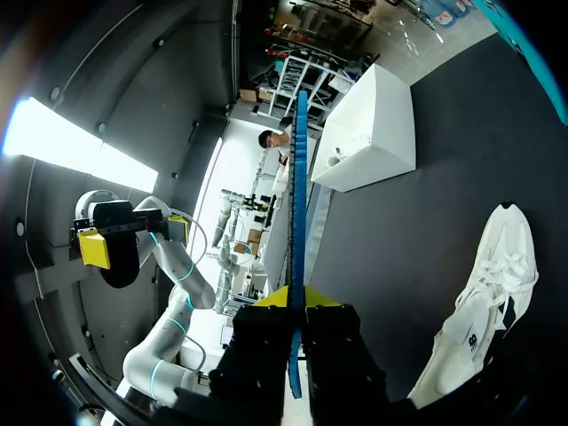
Looking at the spot at column 377, row 334 and the spot at column 267, row 161, the one further back is the spot at column 267, row 161.
The distance between the lens and the spot at column 356, row 65 is 231 centimetres.
Along the camera's viewing axis, the spot at column 342, row 280 is 56 centimetres out.
The estimated depth of the spot at column 375, row 81 from the camera is 34 centimetres.
The spot at column 274, row 224 appears at a camera distance of 239 centimetres.
Looking through the camera, the spot at column 418, row 162 is about 36 centimetres away.
